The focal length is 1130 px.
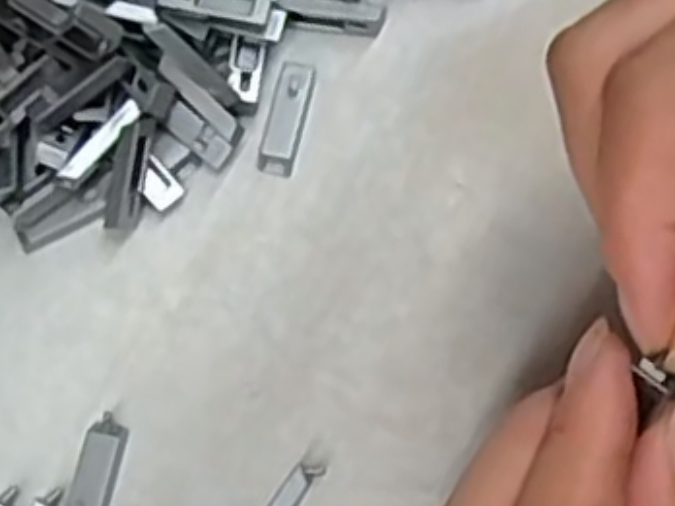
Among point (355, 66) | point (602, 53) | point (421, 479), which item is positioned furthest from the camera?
point (355, 66)

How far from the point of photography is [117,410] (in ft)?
0.770

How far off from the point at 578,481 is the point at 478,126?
0.105 metres

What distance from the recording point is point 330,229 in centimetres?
24.5

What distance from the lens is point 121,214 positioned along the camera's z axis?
24.0 centimetres

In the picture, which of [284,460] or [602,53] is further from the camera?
[284,460]

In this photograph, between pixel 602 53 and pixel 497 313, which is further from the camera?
pixel 497 313

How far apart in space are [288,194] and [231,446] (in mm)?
56

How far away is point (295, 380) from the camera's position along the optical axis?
9.27 inches

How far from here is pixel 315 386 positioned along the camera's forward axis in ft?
0.771

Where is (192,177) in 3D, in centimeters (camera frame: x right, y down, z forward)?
(-3.2, -1.7, 25.0)

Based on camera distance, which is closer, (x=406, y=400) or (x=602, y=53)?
(x=602, y=53)

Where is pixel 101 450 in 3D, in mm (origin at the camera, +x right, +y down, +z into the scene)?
(-48, 41, 229)

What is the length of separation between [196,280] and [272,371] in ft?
0.086

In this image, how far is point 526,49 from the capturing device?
258 millimetres

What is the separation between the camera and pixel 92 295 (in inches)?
9.52

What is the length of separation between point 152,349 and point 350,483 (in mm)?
50

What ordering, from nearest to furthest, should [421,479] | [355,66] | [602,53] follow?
[602,53] < [421,479] < [355,66]

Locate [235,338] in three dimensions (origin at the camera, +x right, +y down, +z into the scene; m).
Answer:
(-0.022, 0.018, 0.238)

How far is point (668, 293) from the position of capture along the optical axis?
17.1 cm

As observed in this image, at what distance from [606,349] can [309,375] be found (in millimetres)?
75

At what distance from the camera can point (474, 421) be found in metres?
0.233

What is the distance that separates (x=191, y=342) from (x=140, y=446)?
2.4 centimetres
